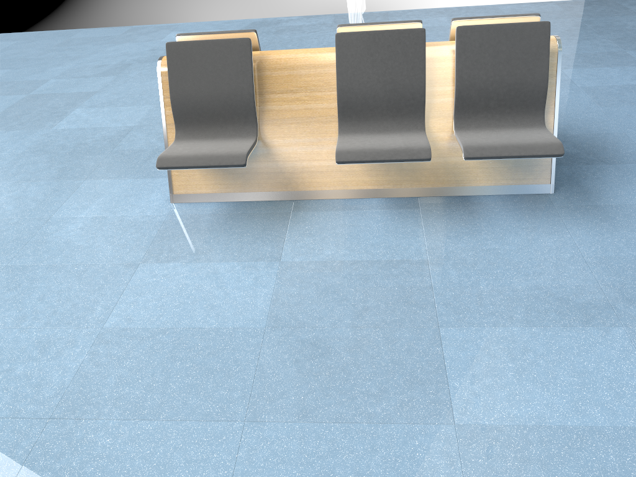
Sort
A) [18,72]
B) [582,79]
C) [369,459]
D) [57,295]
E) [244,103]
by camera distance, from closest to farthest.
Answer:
1. [369,459]
2. [57,295]
3. [244,103]
4. [582,79]
5. [18,72]

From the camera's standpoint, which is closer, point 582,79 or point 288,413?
point 288,413

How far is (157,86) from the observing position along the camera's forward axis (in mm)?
5460

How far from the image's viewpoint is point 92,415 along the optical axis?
6.71ft

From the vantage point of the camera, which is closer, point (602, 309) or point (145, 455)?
point (145, 455)

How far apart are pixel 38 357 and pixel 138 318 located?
0.43 meters

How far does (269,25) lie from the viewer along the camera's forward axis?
747 cm

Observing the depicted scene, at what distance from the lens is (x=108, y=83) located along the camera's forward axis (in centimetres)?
567

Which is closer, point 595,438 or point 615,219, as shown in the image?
point 595,438

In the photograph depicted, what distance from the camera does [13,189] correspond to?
3.71 m

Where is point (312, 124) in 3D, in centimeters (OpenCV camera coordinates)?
(-3, -66, 321)

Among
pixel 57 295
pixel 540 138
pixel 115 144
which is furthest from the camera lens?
pixel 115 144

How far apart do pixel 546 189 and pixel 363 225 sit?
1.10 meters

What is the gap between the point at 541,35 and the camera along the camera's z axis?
9.61 feet

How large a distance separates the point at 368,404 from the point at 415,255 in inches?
38.0

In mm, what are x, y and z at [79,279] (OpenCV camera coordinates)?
(-1205, 208, 2780)

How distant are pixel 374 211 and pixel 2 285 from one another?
6.52ft

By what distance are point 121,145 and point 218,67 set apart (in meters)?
1.50

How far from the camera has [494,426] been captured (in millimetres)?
1884

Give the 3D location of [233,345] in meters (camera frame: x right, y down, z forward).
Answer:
(-0.35, 0.45, 2.30)

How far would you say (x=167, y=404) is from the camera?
6.78 ft

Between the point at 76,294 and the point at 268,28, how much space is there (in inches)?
220

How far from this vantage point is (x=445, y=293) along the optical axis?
2.49 m
